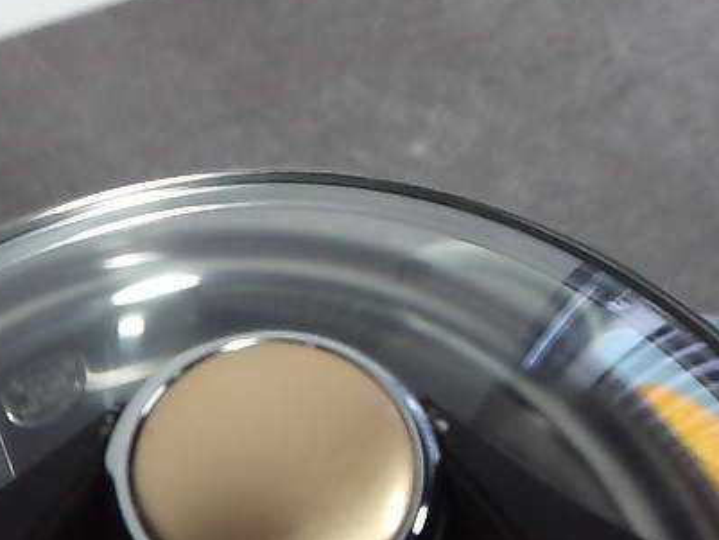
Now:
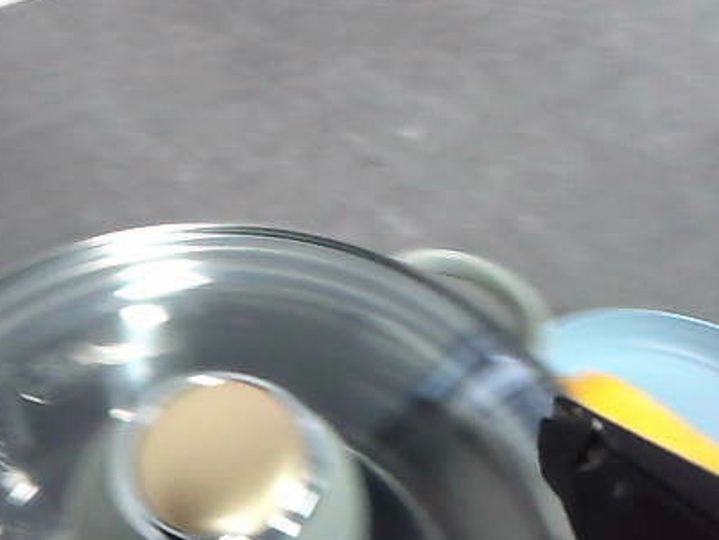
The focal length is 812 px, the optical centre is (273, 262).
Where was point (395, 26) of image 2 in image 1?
[392, 47]
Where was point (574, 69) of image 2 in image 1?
[580, 81]
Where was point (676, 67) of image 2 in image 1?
[685, 75]
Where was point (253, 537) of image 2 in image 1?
moved
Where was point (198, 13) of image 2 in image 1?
[189, 42]
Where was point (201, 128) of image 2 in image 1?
[197, 151]
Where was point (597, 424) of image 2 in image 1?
on the gripper
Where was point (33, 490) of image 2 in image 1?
hidden
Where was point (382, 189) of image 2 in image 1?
hidden
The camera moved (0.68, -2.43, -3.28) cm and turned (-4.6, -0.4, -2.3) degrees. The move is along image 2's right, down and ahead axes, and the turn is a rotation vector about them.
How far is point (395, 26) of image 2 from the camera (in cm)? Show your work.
Match in image 1: (392, 47)
Lens distortion: small
Without the rotation = (392, 47) rotated by (4.6, 0.4, 2.3) degrees = (411, -19)
Parallax in y = -19 - 26 = -45 px
Pixels from centre = -19 - 262 = -281 px
Depth = (focal length · move down - pixels from centre · move ahead) / parallax = (812 · (-2.43) - (-281) · (-3.28)) / (-45) = (-1973.16 - 921.68) / (-45) = -2894.84 / (-45) = 64.3 cm
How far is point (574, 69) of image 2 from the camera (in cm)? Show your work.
Match in image 1: (580, 81)
Lens distortion: small
Without the rotation = (580, 81) rotated by (4.6, 0.4, 2.3) degrees = (602, 24)
Parallax in y = 24 - 69 = -45 px
Pixels from centre = 24 - 262 = -238 px
Depth = (focal length · move down - pixels from centre · move ahead) / parallax = (812 · (-2.43) - (-238) · (-3.28)) / (-45) = (-1973.16 - 780.64) / (-45) = -2753.8 / (-45) = 61.2 cm
